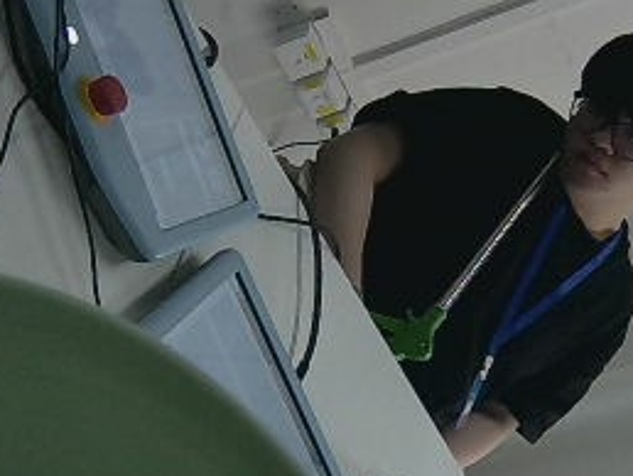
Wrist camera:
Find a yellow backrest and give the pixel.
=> The camera can't see the yellow backrest from here.
is the operator @ (553, 253) closer than 3.2m to the camera
Return a boolean.
=> True
